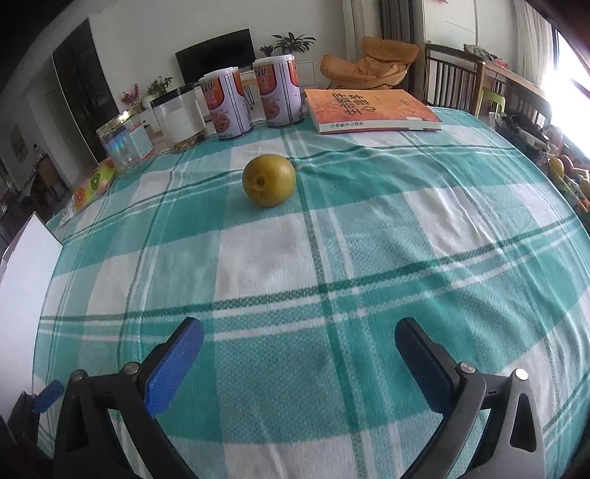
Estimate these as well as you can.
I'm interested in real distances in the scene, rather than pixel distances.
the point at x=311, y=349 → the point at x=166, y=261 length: 15 cm
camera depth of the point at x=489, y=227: 16 cm
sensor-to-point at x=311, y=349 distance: 13 cm
